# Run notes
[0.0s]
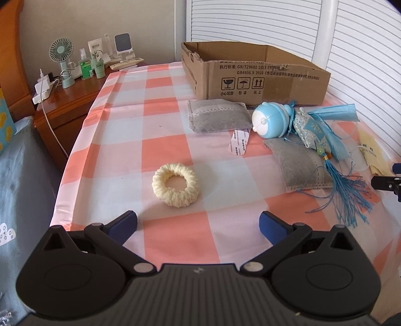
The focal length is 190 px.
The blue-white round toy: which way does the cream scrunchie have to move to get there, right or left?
right
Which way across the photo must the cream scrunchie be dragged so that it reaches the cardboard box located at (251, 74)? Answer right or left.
right
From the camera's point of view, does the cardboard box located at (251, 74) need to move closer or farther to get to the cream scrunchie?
closer
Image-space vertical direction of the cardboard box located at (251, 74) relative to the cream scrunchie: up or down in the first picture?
up
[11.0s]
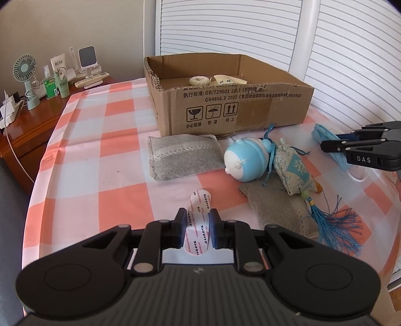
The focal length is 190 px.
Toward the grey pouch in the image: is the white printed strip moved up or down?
up
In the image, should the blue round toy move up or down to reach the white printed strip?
down
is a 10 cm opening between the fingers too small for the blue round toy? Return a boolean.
false
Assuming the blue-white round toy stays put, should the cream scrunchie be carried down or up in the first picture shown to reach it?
up
